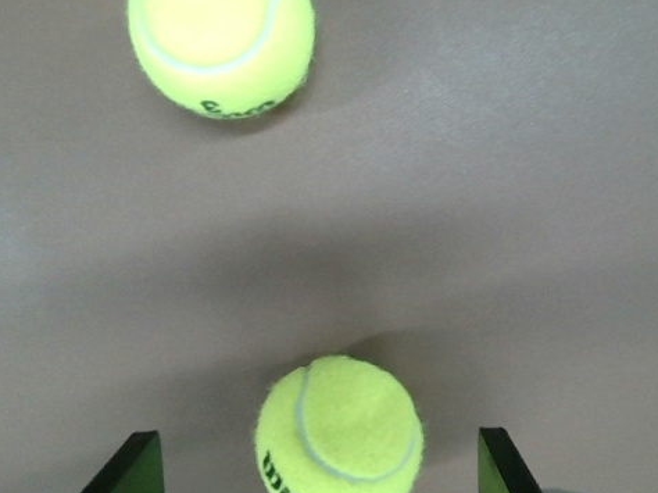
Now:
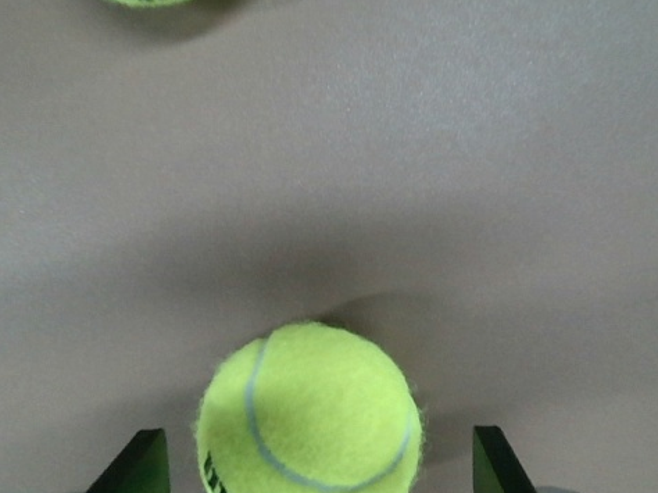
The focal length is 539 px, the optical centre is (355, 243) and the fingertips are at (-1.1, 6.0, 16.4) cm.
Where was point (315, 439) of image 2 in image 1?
[347, 444]
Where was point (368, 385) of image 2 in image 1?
[384, 405]
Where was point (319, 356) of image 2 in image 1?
[350, 383]
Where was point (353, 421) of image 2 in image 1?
[374, 432]
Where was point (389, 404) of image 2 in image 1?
[399, 420]
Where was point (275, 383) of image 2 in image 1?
[318, 403]
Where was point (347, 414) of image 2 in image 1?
[370, 427]
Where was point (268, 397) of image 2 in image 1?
[313, 413]
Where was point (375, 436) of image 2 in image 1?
[389, 443]
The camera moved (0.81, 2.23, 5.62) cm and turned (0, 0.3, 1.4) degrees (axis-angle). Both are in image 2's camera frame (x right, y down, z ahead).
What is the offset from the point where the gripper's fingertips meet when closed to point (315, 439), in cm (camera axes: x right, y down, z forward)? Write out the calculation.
Same point in image 1: (347, 444)
Lens distortion: small
With the camera's turn undone = (347, 444) rotated by (0, -0.3, -1.4) degrees = (349, 444)
Disparity in x = 349 - 315 = 34 px
Pixels from centre = 349 - 355 = -6 px
Depth = (focal length × move right - pixels from centre × move ahead) / disparity = (539 × 0.81 - (-6) × 5.62) / 34 = (436.59 - (-33.72)) / 34 = 470.31 / 34 = 13.8 cm
Right of the camera = (x - centre x) × depth / focal length = (315 - 355) × 13.8 / 539 = -1.0 cm
Down from the camera = (y - centre y) × depth / focal length = (439 - 243) × 13.8 / 539 = 5.0 cm
Offset = (right, down, depth) - fingertips = (-1.0, 5.0, 13.8) - (-1.1, 6.0, 16.4) = (0.1, -1.0, -2.6) cm
Between the fingers? maybe
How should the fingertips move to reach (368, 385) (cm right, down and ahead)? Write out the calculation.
Same point in image 1: (384, 405)
Lens distortion: small
With the camera's turn undone = (384, 405) rotated by (0, -0.3, -1.4) degrees = (385, 404)
Disparity in y = 404 - 385 = 19 px
Pixels from centre = 404 - 243 = 161 px
Depth = (focal length × move down - pixels from centre × move ahead) / disparity = (539 × 2.23 - 161 × 5.62) / 19 = (1201.97 - 904.82) / 19 = 297.15 / 19 = 15.6 cm
Right of the camera = (x - centre x) × depth / focal length = (368 - 355) × 15.6 / 539 = 0.4 cm
Down from the camera = (y - centre y) × depth / focal length = (385 - 243) × 15.6 / 539 = 4.1 cm
Offset = (right, down, depth) - fingertips = (0.4, 4.1, 15.6) - (-1.1, 6.0, 16.4) = (1.5, -1.9, -0.8) cm
Between the fingers? no
